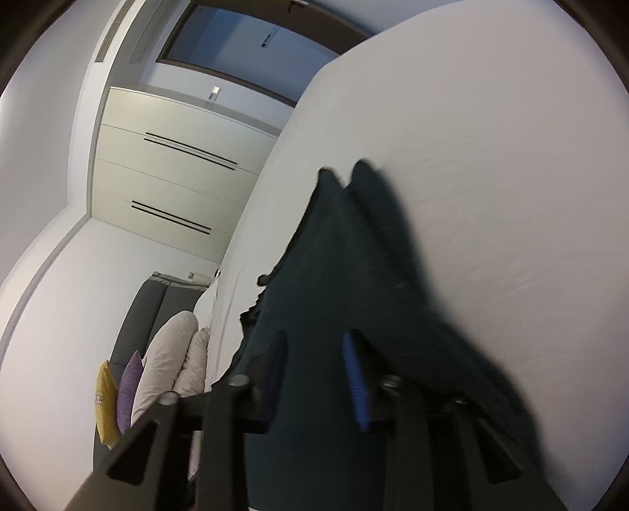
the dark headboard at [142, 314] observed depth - 1.61 metres
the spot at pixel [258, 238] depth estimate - 0.63 metres
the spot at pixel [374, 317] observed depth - 0.13 metres
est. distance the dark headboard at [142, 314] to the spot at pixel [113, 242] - 1.14 metres
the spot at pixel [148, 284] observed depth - 1.85 metres
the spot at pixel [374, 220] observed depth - 0.17 metres
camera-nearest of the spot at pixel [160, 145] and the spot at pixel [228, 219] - the spot at pixel [160, 145]
